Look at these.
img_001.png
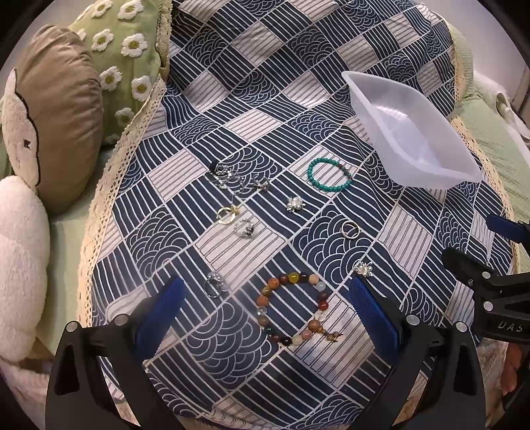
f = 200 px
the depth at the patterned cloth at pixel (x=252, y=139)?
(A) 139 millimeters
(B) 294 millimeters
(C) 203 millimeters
B
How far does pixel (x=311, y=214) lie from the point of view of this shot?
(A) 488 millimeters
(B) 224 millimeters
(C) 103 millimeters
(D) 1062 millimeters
B
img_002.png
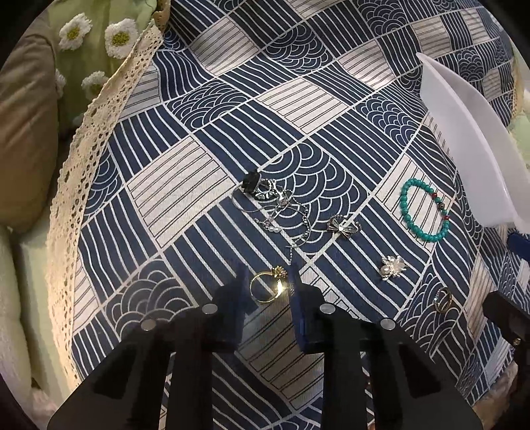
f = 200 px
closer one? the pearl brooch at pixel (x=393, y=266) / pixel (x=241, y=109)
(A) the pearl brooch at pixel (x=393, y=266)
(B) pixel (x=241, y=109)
A
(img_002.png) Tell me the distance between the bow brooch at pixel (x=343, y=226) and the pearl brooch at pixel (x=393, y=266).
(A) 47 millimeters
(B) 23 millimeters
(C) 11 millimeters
A
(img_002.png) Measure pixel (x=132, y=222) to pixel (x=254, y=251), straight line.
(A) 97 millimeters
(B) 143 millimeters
A
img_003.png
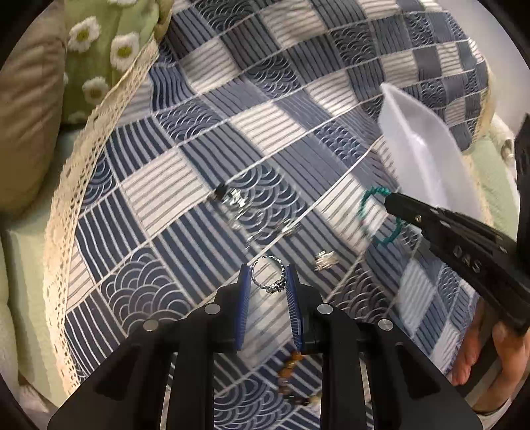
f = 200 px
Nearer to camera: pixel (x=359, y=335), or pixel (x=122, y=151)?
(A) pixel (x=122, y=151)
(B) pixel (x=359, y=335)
B
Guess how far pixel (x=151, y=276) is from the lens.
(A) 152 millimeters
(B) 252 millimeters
A
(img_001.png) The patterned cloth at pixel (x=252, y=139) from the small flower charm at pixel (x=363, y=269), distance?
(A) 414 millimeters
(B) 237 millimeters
B
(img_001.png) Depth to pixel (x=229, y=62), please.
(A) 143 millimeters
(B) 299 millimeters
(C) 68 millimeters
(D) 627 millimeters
B
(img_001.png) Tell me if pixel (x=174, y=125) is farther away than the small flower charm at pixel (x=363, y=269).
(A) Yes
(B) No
A
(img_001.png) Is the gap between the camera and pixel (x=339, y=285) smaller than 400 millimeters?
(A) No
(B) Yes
B
